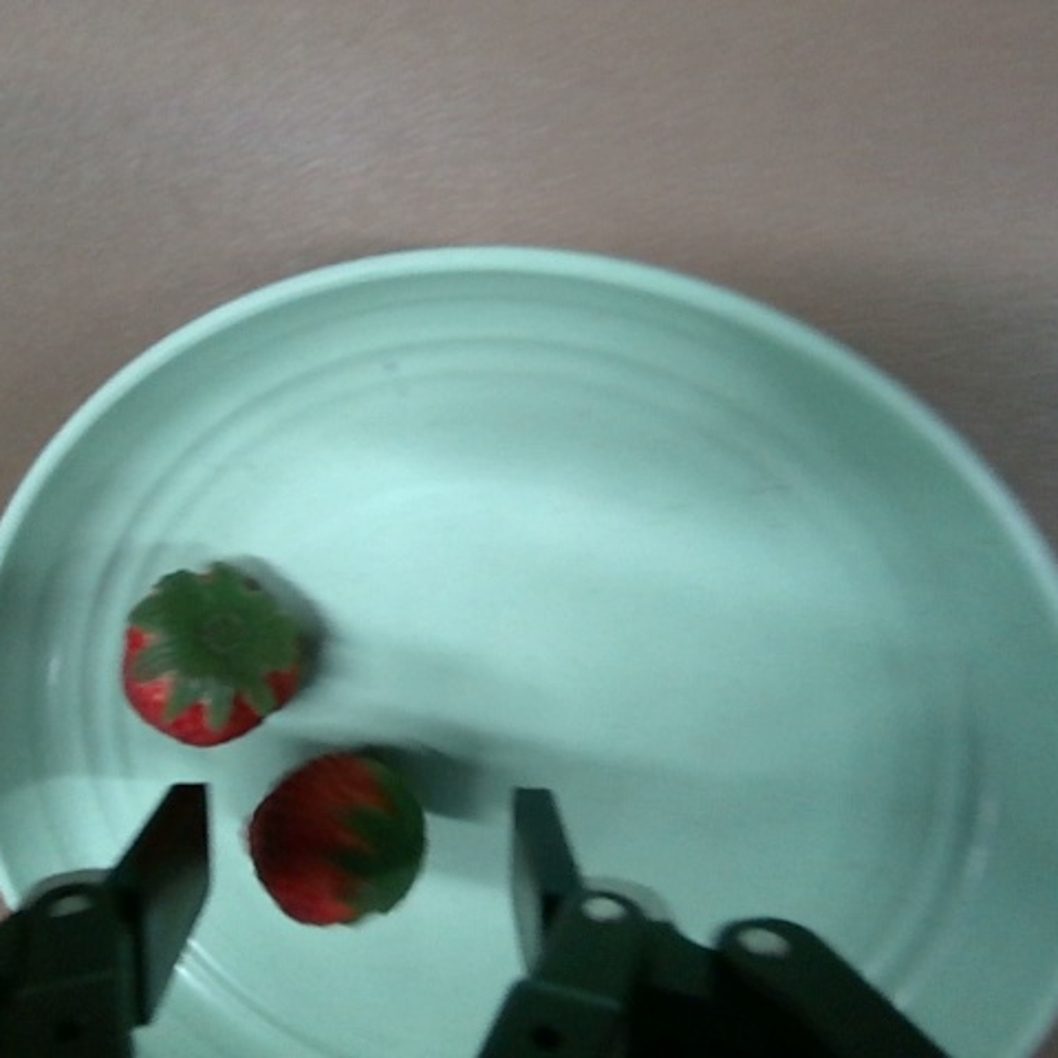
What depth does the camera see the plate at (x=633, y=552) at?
15.3cm
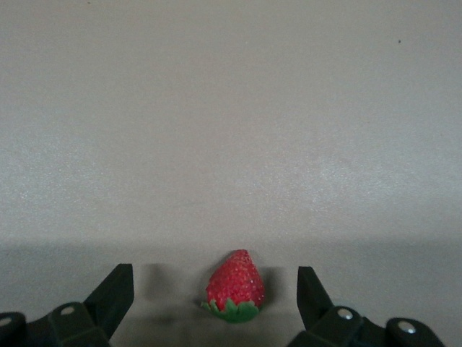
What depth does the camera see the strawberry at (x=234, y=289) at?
13.9cm
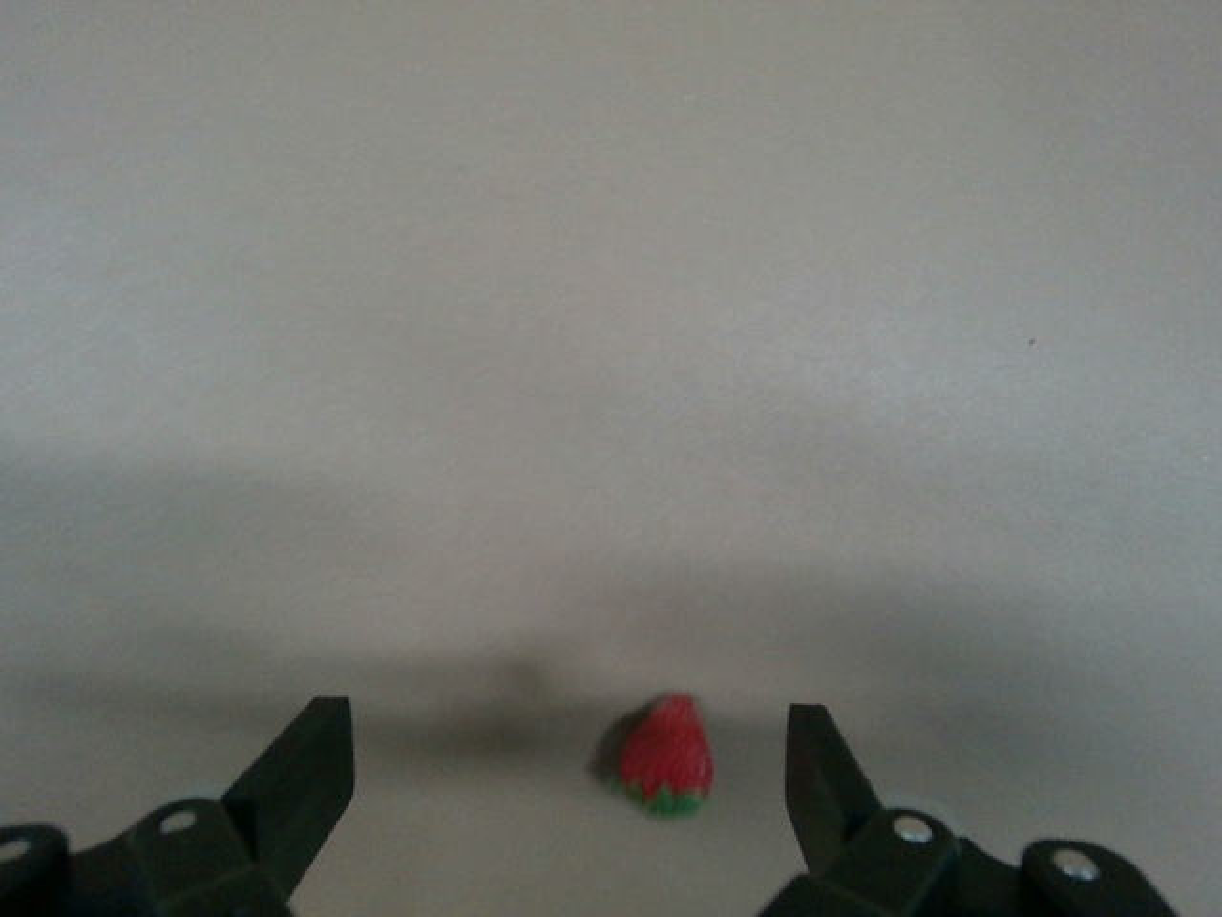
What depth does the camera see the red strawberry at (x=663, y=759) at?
22.6cm
